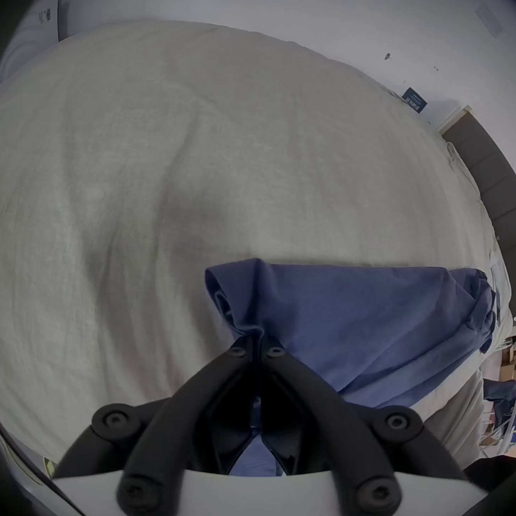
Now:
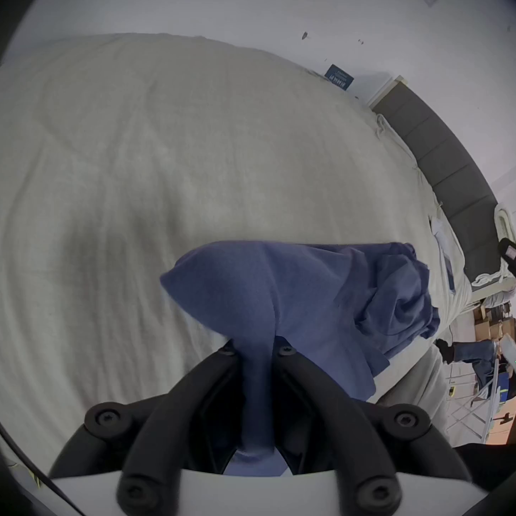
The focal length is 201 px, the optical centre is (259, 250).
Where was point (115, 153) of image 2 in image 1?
[295, 145]
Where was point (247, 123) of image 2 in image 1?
[379, 145]
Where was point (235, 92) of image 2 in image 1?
[358, 110]
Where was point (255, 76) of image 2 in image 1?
[362, 94]
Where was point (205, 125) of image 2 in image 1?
[355, 141]
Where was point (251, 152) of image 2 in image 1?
[390, 175]
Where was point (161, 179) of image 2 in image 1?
[344, 184]
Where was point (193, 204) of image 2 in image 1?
[370, 215]
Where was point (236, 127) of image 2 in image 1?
[374, 147]
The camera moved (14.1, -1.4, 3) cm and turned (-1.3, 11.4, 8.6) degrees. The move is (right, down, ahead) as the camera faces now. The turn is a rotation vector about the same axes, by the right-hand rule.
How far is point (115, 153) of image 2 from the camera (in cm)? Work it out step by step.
Same point in image 1: (295, 145)
Lens distortion: too large to triangulate
Depth by eye ~ 16.8 cm
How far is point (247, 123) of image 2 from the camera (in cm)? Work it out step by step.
Same point in image 1: (379, 145)
Lens distortion: too large to triangulate
Depth by eye ~ 28.1 cm
